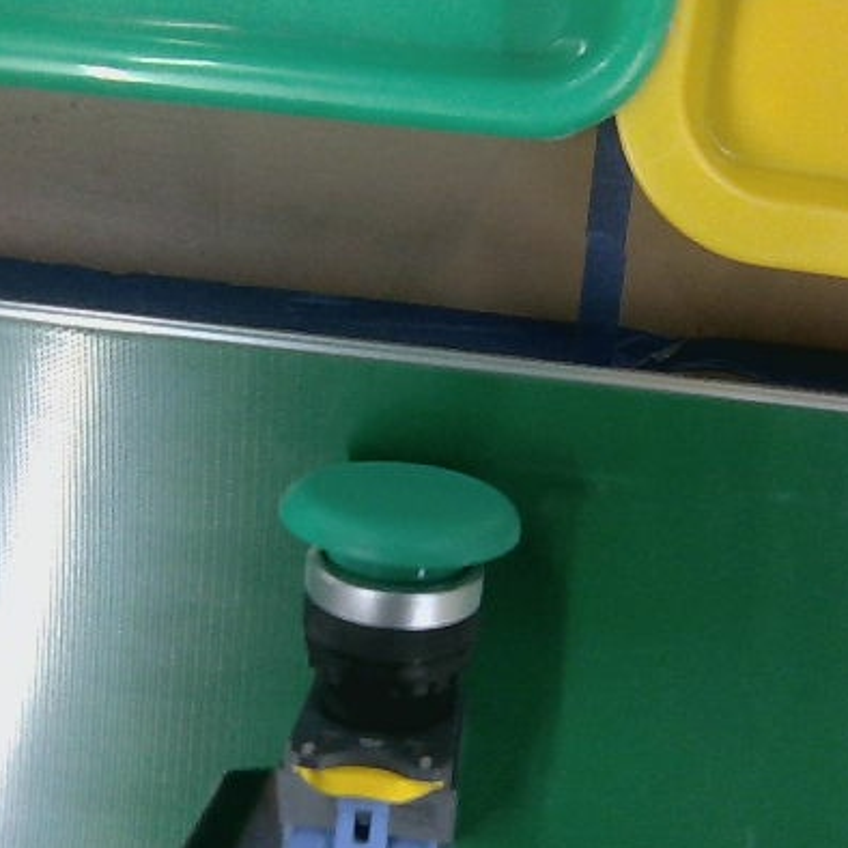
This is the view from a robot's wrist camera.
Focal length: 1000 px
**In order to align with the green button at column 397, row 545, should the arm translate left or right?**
Left

